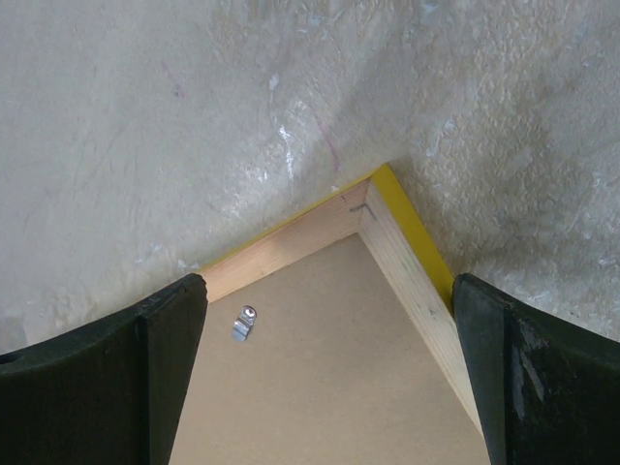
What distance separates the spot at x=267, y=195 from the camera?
0.184 metres from the camera.

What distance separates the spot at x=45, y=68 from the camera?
0.213 metres from the camera.

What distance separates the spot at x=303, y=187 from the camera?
0.175 metres from the camera.

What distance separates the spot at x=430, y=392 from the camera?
0.185 metres from the camera.

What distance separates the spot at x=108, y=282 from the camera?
0.257 metres from the camera.

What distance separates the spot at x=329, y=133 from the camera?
0.161 metres from the camera.

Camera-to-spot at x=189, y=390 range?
0.260 metres or so.

